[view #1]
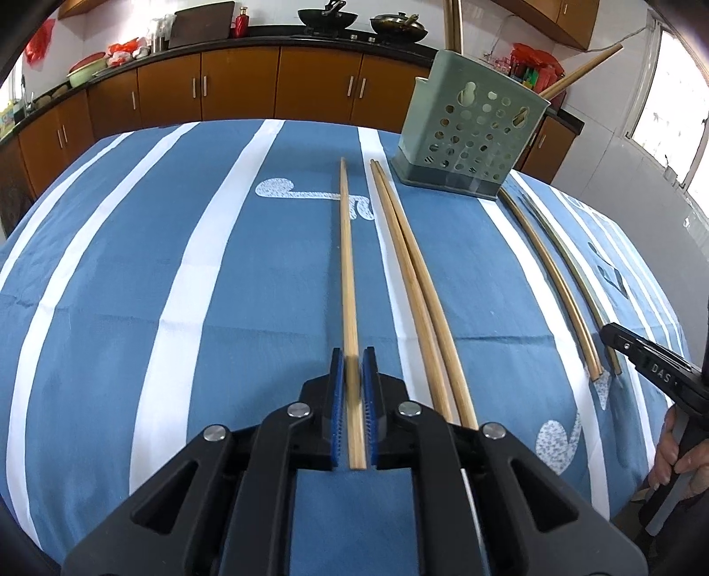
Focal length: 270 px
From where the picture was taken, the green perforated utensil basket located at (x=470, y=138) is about 22.0 centimeters away.
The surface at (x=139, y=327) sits 11.6 centimeters from the camera.
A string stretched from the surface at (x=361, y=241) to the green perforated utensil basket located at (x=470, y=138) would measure 15.9 centimeters.
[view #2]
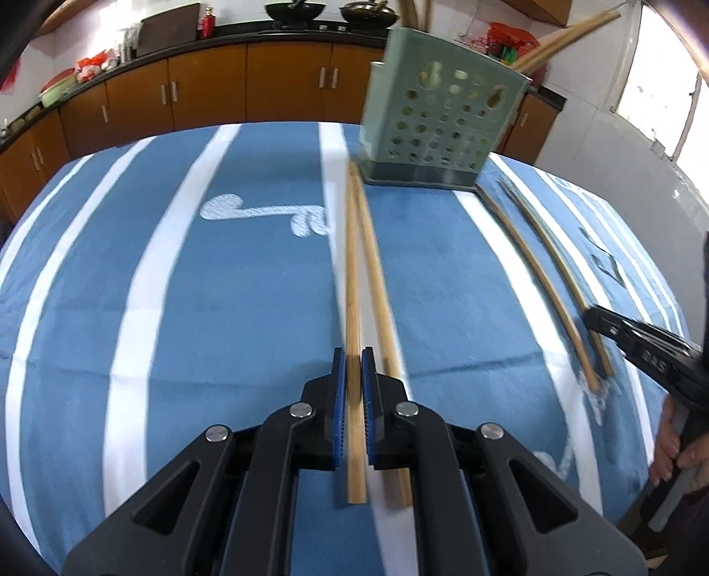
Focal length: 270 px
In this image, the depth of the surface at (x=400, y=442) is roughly 6.4 centimeters.
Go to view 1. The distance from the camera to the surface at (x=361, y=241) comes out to 18.9 centimeters.
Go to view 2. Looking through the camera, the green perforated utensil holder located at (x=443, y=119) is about 19.1 centimeters away.
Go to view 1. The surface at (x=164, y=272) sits 14.1 centimeters from the camera.
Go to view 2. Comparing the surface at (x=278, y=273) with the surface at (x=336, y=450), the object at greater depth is the surface at (x=278, y=273).
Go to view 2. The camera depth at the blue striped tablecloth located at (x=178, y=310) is 13.0 centimeters.
